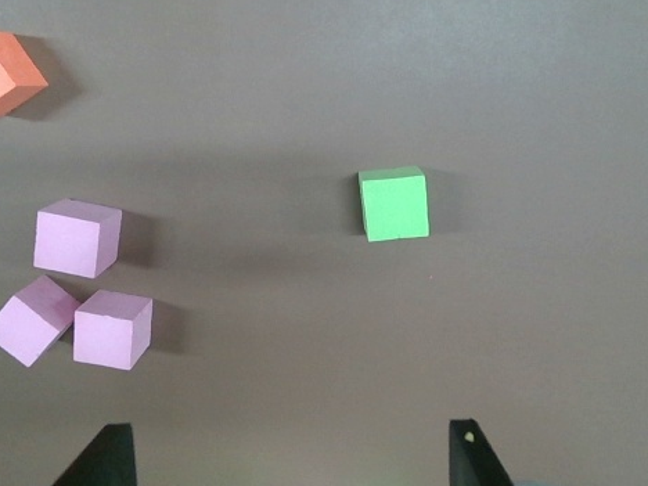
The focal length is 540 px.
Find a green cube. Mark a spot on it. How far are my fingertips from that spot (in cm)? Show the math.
Where the fingertips would meet: at (293, 428), depth ≈ 16.4 cm
Green cube: at (395, 193), depth ≈ 50.2 cm
Ahead = object depth − fingertip depth = 50.2 − 16.4 = 33.8 cm
Right of the fingertips ≈ 7.3 cm
Down from the fingertips ≈ -9.7 cm
Distance = √(ahead² + right² + down²) = √(33.8² + 7.3² + (-9.7)²) = 35.9 cm
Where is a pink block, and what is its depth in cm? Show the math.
Pixel: (35, 317)
Edges: (10, 301), (56, 339)
Apparent size = √((56 − 10)² + (339 − 301)²) = 60 px
Real size ≈ 6.0 cm
Distance = focal length × real size ÷ apparent size = 540 × 6.0 ÷ 60 = 54.0 cm
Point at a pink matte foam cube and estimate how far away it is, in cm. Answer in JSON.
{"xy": [78, 231], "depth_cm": 52.6}
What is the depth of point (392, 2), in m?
0.512
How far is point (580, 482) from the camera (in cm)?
65.0
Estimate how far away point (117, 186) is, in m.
0.574
